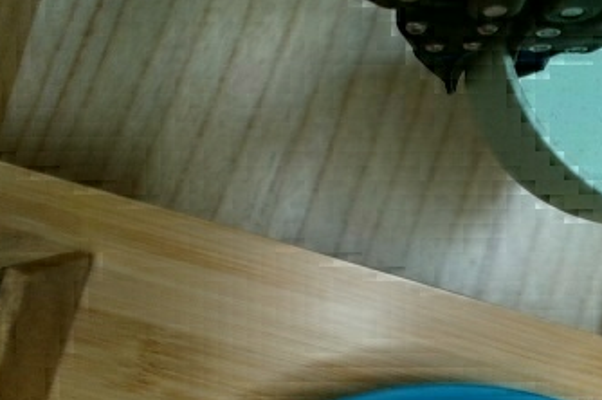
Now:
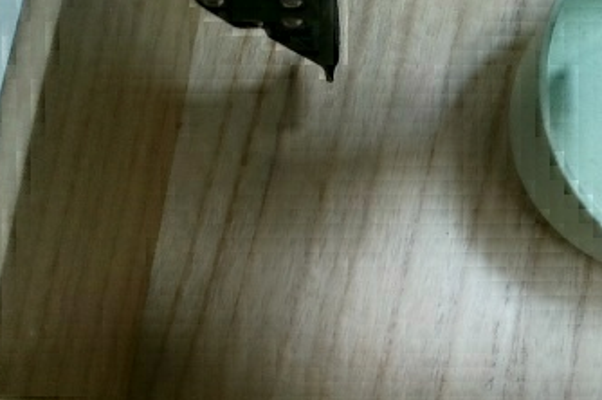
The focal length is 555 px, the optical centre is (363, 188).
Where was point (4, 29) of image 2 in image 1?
out of view
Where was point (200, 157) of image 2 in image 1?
[56, 25]
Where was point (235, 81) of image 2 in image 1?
out of view
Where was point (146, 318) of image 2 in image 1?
[2, 135]
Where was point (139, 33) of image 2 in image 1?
out of view
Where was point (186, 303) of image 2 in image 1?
[33, 129]
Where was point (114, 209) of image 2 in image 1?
out of view
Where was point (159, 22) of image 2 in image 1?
out of view
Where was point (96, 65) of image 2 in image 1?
out of view
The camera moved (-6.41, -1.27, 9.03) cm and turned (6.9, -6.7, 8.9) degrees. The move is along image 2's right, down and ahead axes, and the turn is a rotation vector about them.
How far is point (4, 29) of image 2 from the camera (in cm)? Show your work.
In image 1: out of view, so can't triangulate
Depth ≈ 23.9 cm
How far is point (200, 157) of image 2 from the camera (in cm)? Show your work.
In image 1: (56, 25)
Lens distortion: small
Without the rotation = (56, 25) rotated by (-6.9, 6.7, -8.9) degrees = (127, 143)
Disparity in x = 127 - 200 = -73 px
Pixels from centre = 127 - 363 = -236 px
Depth = (focal length × move right - pixels from centre × move ahead) / disparity = (555 × (-6.41) - (-236) × 9.03) / (-73) = (-3557.55 - (-2131.08)) / (-73) = -1426.47 / (-73) = 19.5 cm
